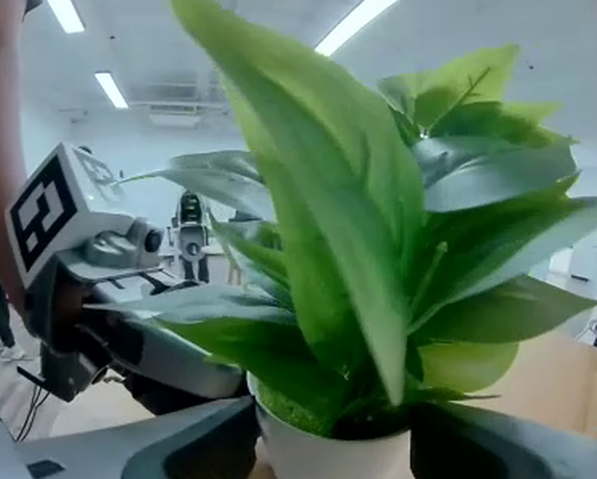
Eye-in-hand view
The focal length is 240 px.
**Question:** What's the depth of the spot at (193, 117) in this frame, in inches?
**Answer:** 175.7

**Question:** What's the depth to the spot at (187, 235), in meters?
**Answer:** 3.118

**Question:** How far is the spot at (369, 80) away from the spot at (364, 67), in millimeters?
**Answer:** 364

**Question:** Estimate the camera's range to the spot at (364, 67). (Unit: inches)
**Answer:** 145.8

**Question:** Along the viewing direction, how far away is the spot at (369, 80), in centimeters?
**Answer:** 402.3

